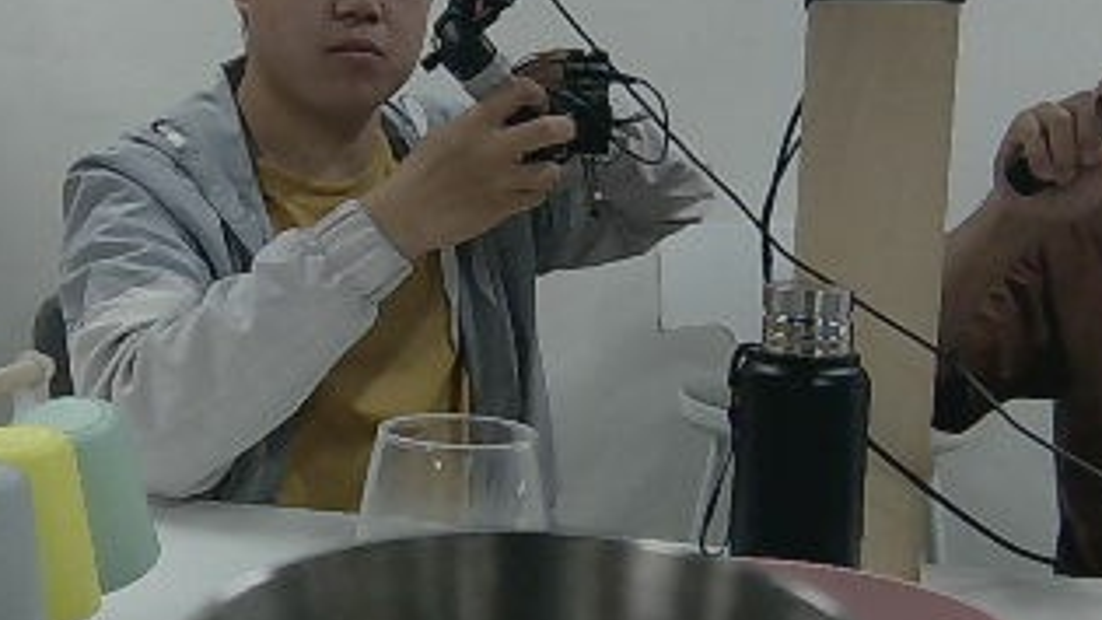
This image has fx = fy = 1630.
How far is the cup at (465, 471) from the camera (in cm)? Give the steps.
Actual size ≈ 6.4 cm
Endpoints: (369, 478), (540, 467)
Size in the image = sqrt((540 - 369)^2 + (478 - 467)^2) = 171 px
Depth = focal length * actual size / size in the image = 1630 * 6.4 / 171 = 61.0 cm
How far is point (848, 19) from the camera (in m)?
1.068
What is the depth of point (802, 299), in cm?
89.1
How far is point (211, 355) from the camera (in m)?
1.202
